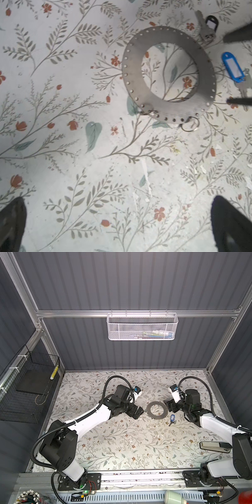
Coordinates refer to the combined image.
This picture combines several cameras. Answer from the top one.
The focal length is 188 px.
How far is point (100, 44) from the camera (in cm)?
25.4
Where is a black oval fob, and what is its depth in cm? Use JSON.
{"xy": [211, 23], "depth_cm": 30.5}
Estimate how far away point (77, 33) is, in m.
0.25
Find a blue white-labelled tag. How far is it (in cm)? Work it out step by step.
Position in the image: (232, 67)
Edges: (224, 52), (240, 82)
Apparent size = √((240 − 224)² + (82 − 52)²) = 34 px
Actual size ≈ 4.9 cm
Depth = focal length × actual size / apparent size = 188 × 4.9 / 34 = 27.1 cm
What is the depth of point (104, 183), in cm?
21.0
